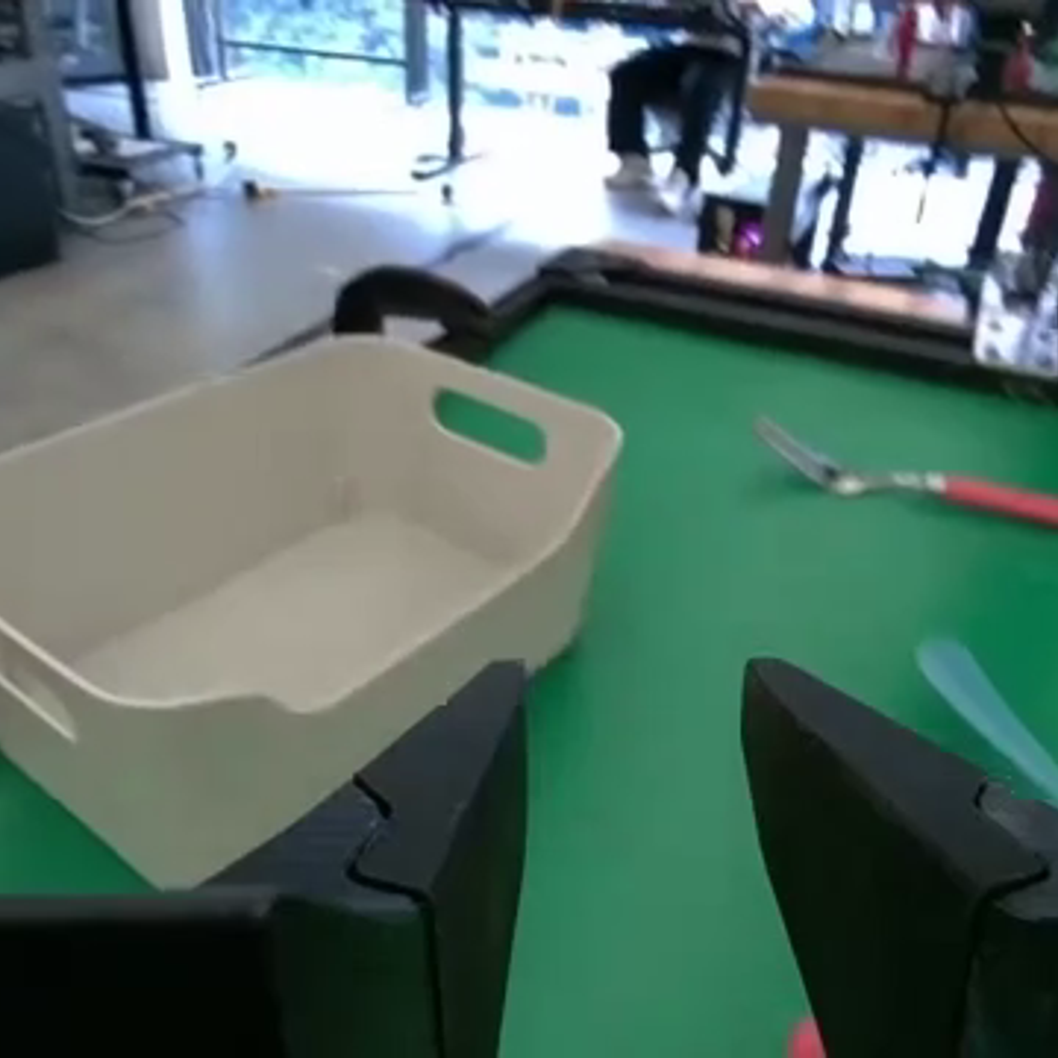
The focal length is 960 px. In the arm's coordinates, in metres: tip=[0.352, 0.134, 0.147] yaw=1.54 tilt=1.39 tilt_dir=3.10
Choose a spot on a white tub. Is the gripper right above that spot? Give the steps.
White tub: pixel (277, 589)
Spot straight below the gripper: below the picture
Gap right in the picture: about -0.110 m
Gap up in the picture: about 0.226 m
Picture right, in the arm's axes = (cos(yaw), sin(yaw)) = (cos(1.54), sin(1.54)) = (0.031, 1.000)
Picture up, in the arm's axes = (-sin(yaw), cos(yaw)) = (-1.000, 0.031)
Move = gap right * picture right + gap up * picture up = -0.110 * (0.031, 1.000) + 0.226 * (-1.000, 0.031) = (-0.229, -0.103) m
New position = tip + move = (0.352, 0.134) + (-0.229, -0.103) = (0.123, 0.031) m
Distance to move = sqrt((-0.229)^2 + (-0.103)^2) = 0.251 m
Lined up (within 0.02 m)? 0.251 >= 0.02, so no
